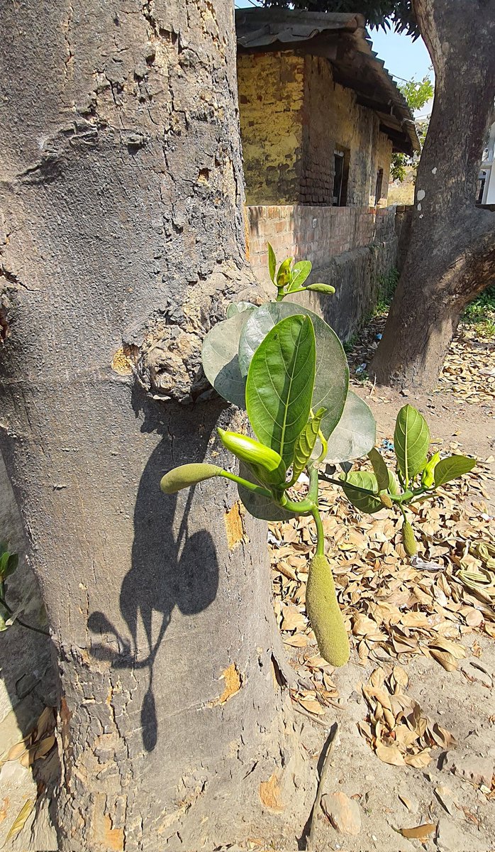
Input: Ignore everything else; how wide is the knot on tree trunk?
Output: 9.1 centimetres wide.
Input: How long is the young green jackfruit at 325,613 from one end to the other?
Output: My estimate is 8.0 centimetres.
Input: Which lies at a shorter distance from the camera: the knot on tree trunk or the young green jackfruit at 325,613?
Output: The nearer one is the young green jackfruit.
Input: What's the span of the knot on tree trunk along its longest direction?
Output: Looks like 14.2 centimetres.
